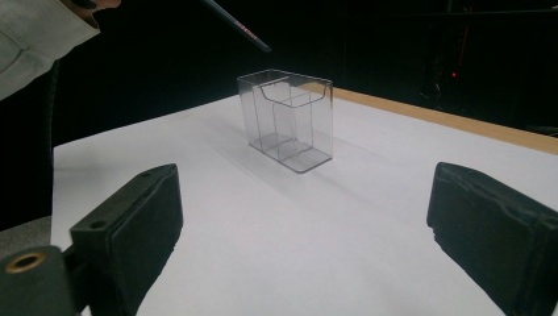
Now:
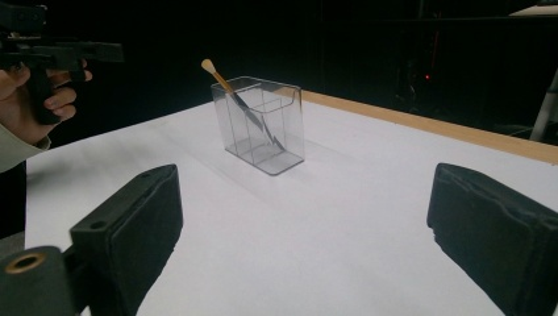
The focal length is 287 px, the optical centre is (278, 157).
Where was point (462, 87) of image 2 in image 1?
[493, 85]
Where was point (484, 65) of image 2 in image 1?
[519, 62]
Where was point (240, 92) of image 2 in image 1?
[266, 86]
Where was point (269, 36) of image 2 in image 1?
[292, 30]
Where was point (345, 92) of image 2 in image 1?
[368, 89]
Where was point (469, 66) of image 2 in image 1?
[501, 63]
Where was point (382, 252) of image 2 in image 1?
[418, 257]
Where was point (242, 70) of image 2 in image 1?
[264, 65]
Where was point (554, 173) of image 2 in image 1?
out of view
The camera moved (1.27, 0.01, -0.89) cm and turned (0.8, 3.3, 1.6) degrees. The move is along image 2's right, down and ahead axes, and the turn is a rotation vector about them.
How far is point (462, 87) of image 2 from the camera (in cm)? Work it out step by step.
Match in image 1: (493, 85)
Lens distortion: small
With the camera's turn undone = (493, 85) rotated by (-0.8, -3.3, -1.6) degrees = (466, 87)
Parallax in x = 466 - 462 = 4 px, too small to triangulate
Estimated depth: about 160.4 cm
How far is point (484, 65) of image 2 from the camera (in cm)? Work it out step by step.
Match in image 1: (519, 62)
Lens distortion: small
With the camera's turn undone = (519, 62) rotated by (-0.8, -3.3, -1.6) degrees = (489, 64)
Parallax in x = 489 - 484 = 5 px, too small to triangulate
Estimated depth: about 146.0 cm
